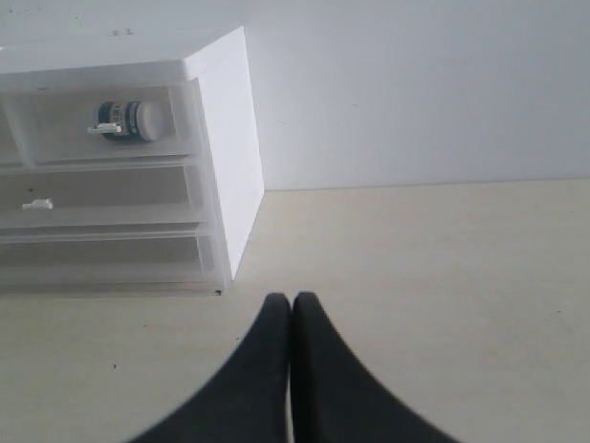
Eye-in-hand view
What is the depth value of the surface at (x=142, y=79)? ~39.6 cm.
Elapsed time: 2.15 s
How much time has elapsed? The elapsed time is 2.15 s.
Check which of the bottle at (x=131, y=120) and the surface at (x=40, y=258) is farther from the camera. The surface at (x=40, y=258).
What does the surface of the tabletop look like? Pale, wood-like
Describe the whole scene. A white drawer cabinet with small handles stands on the left side of a pale tabletop, and a container with a white cap is lying in its upper part. A plain white wall is behind it, and the dark tips of a gripper reach in from the bottom of the view. The rest of the tabletop is mostly empty.
